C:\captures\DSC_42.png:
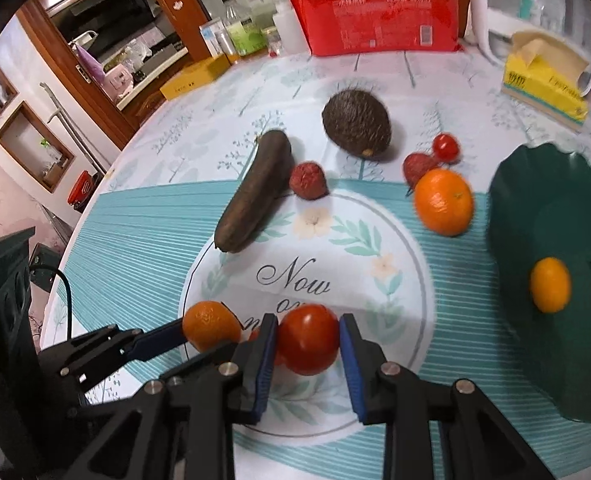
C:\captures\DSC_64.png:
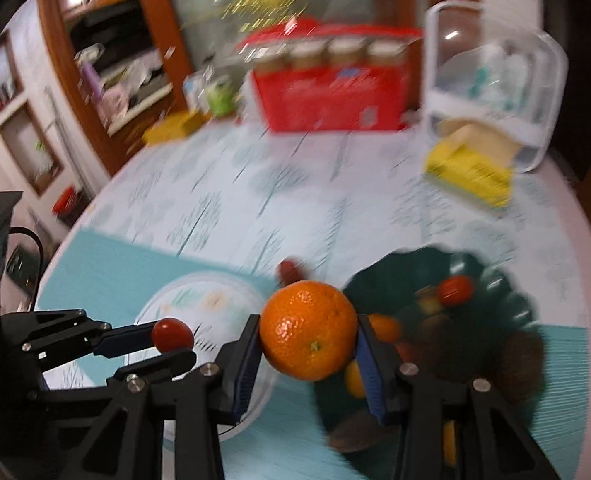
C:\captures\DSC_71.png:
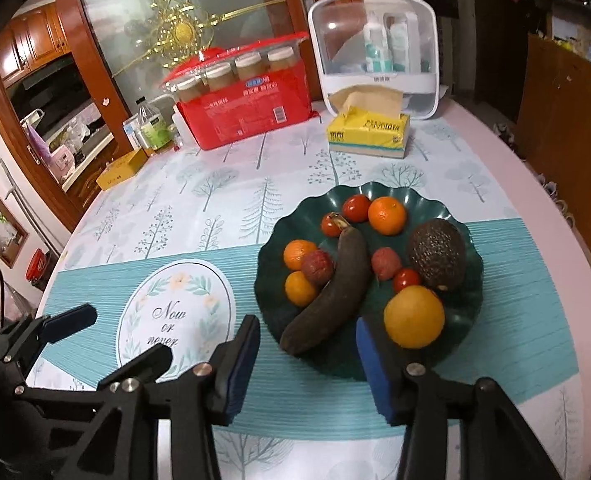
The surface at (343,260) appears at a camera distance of 9.3 inches.
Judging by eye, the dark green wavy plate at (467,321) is 7.0 inches from the camera.
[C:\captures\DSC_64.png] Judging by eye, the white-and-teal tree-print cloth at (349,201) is 13.4 inches from the camera.
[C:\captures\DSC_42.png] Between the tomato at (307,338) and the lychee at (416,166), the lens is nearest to the tomato.
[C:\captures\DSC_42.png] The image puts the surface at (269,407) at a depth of 5.6 inches.
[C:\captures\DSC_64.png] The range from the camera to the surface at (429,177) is 12.9 inches.
